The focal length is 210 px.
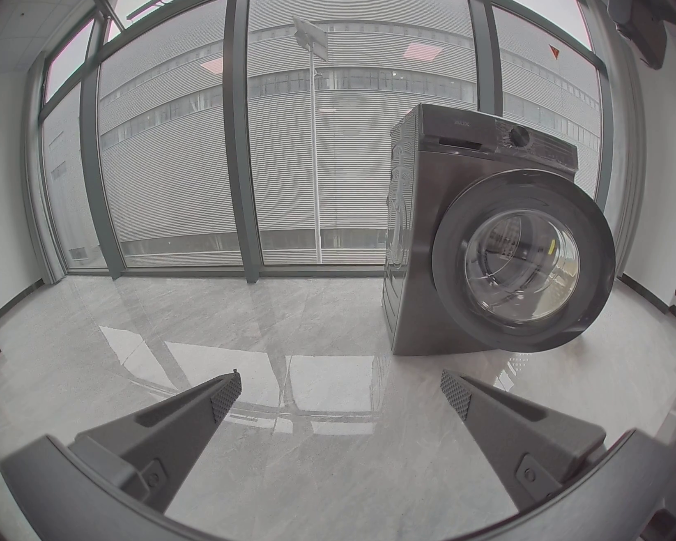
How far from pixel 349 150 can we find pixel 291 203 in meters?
0.473

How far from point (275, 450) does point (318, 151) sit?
135.5cm

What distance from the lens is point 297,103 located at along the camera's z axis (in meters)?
0.991

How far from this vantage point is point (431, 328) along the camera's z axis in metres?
0.699

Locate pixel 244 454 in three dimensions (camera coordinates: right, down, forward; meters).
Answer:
(-0.259, 0.514, 0.447)

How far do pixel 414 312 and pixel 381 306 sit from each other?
421 mm

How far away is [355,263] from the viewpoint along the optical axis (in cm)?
144.0

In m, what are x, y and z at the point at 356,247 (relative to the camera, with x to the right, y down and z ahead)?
(0.123, -0.155, 1.391)

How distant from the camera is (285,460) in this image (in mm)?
446

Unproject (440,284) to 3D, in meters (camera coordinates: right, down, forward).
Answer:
(0.295, 0.039, 0.575)

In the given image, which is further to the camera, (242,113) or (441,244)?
(242,113)

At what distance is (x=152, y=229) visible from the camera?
1.313 m

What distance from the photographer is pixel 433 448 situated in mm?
456

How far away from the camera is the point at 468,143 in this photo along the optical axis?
43.1 centimetres

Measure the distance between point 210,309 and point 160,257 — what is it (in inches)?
35.41

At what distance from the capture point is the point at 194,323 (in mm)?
954

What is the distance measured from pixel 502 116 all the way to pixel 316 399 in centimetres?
164.2

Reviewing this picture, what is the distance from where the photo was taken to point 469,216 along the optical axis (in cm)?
49.4

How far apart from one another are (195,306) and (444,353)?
1292mm

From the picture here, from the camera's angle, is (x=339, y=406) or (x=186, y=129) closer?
(x=339, y=406)

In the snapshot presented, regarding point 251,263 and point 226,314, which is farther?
point 251,263
